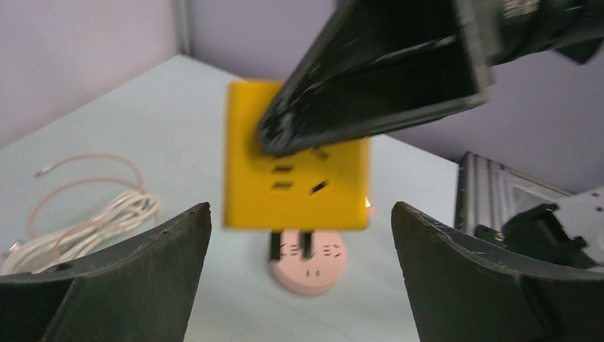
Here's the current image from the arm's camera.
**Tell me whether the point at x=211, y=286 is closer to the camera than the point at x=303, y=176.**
no

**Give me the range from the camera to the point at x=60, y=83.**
52.5 cm

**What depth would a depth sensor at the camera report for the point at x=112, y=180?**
46.8 cm

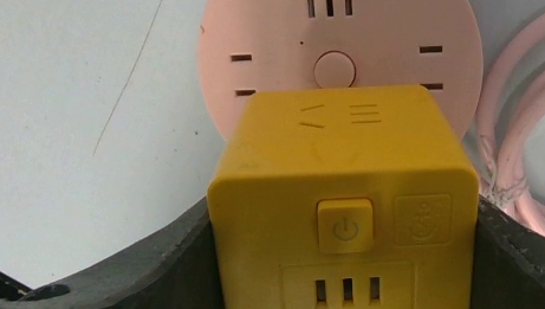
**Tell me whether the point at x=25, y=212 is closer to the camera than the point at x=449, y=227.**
no

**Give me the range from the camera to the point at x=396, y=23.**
16.3 cm

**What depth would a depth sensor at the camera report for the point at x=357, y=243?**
10.8 cm

